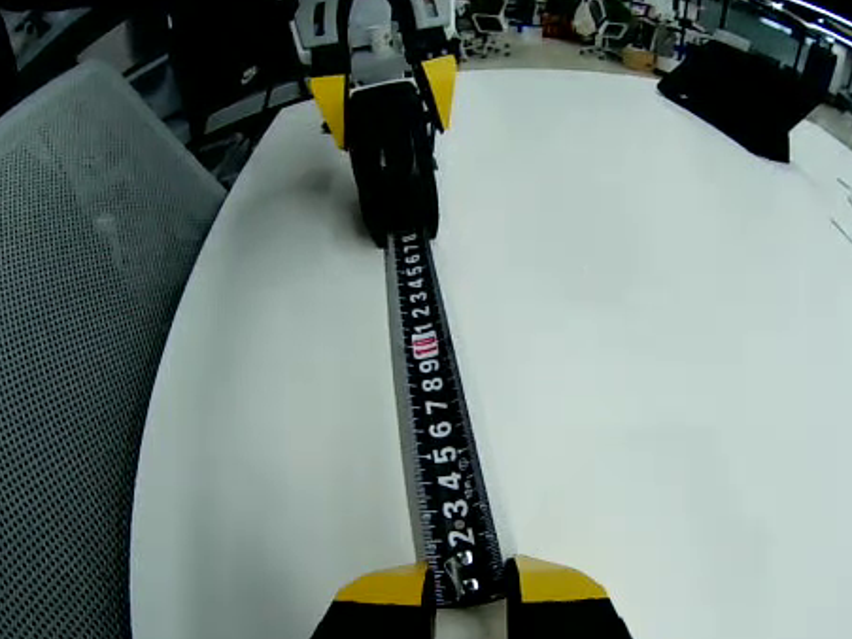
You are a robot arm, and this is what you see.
Would you mind estimating how wide the tape measure is?
2.5 cm

What's the z-distance of the tape measure from the camera?
13.1 cm

